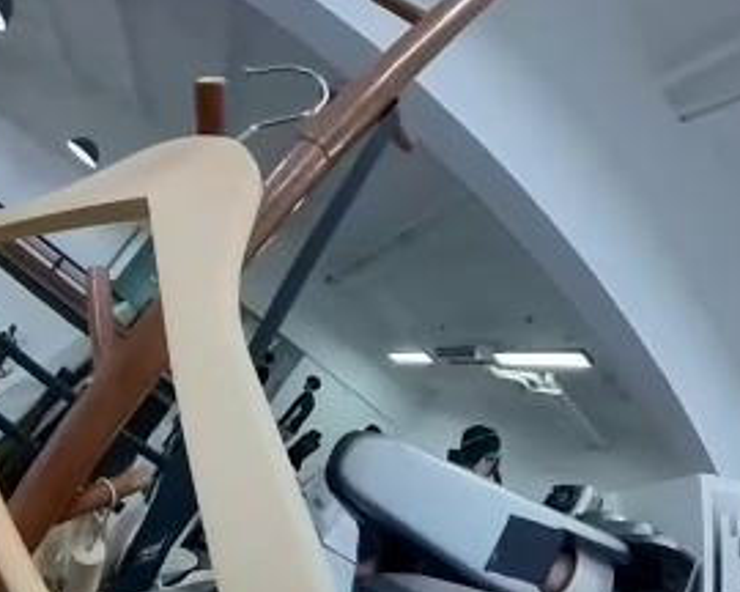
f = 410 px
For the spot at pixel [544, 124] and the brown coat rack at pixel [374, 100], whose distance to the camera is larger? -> the spot at pixel [544, 124]
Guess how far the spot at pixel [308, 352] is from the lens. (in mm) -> 5571 millimeters
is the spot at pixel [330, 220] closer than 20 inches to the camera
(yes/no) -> yes
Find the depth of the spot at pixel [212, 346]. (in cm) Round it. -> 10 centimeters
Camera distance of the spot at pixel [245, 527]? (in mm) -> 80 millimeters
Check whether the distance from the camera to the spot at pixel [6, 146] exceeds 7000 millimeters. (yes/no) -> no
